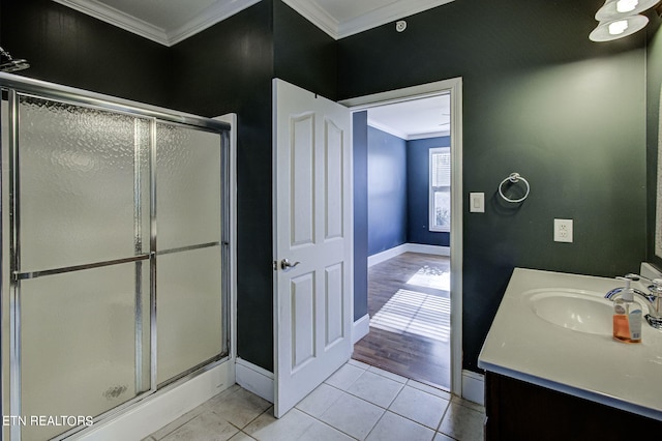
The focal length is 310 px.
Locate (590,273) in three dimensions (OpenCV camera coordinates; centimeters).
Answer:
(140, 29, 166)

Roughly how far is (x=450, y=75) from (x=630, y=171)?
1111 millimetres

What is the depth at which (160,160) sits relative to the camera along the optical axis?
1.86 m

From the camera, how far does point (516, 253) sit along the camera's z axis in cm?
184

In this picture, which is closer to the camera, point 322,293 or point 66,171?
point 66,171

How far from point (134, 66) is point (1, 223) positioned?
1808 millimetres

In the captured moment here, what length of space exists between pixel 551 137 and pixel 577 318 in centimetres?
99

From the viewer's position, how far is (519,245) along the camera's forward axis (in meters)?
1.83

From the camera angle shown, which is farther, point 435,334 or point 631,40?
point 435,334

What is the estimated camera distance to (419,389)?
2.14m

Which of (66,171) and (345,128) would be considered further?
(345,128)

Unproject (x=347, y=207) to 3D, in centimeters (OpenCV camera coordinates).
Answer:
(13, -10, 247)

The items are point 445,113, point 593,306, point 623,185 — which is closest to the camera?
point 593,306

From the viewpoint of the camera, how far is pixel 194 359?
205 cm

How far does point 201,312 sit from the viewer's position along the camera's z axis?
6.94 ft

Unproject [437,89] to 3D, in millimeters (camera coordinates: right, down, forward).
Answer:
(708, -873, 2051)

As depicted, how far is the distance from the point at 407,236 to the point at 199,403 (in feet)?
19.7

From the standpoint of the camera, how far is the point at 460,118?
1.97 meters

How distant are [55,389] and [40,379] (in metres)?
0.09

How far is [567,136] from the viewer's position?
1688mm

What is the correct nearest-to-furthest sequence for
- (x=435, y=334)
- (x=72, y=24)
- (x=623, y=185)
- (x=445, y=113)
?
(x=623, y=185) < (x=72, y=24) < (x=435, y=334) < (x=445, y=113)

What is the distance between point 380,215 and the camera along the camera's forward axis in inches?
242

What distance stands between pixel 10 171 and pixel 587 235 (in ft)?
9.13
